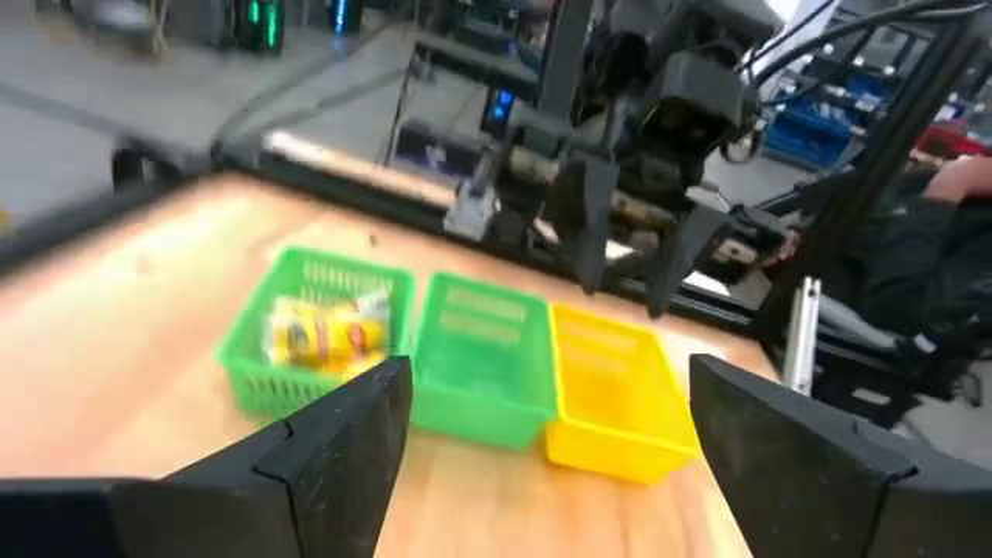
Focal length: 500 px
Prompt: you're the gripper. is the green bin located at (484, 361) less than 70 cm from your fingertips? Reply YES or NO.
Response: YES

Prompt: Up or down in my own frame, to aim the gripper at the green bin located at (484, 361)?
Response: down

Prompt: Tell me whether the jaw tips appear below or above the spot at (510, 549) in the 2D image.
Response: above

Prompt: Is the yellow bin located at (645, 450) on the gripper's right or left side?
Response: right

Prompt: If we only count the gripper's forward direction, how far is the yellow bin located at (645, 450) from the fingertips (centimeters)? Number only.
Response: 20.1

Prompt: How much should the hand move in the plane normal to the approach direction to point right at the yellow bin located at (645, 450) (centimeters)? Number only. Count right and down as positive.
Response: [9.4, 18.0]

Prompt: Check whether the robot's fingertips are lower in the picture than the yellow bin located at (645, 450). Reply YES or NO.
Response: NO

